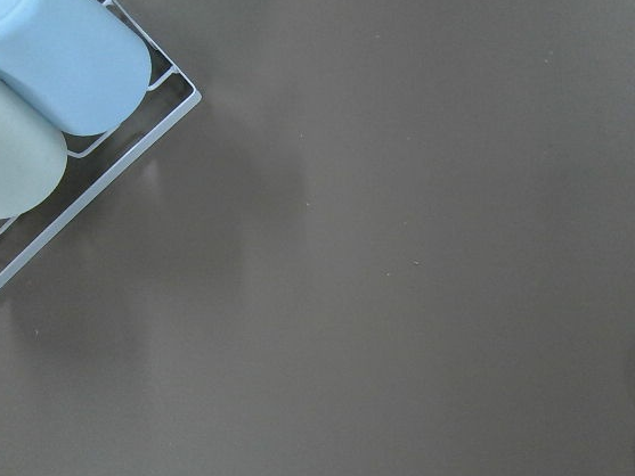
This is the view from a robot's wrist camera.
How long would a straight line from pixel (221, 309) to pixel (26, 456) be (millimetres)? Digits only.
182
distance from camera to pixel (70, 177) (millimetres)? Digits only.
414
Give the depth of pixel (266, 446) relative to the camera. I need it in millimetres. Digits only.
378
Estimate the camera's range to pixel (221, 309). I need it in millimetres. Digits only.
393
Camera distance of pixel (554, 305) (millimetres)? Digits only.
369
